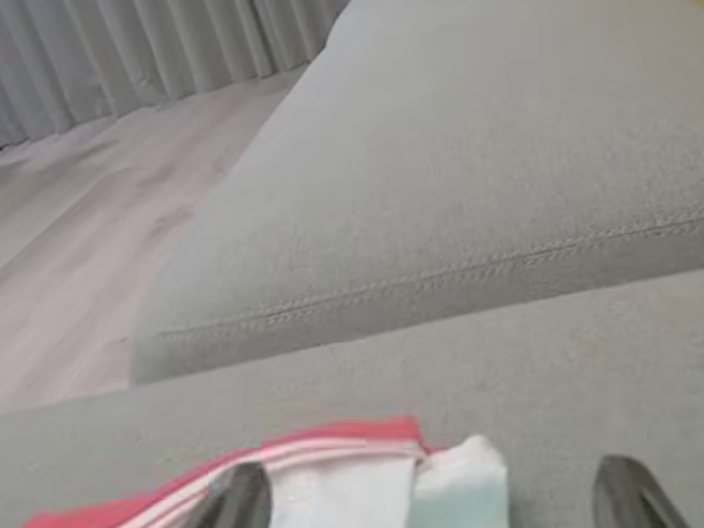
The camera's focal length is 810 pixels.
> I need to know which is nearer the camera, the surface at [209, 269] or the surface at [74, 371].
surface at [209, 269]
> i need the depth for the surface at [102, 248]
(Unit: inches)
80.1
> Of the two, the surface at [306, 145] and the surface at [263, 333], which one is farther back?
surface at [306, 145]
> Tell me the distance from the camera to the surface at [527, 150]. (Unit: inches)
22.8
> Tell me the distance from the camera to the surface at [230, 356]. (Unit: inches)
21.3
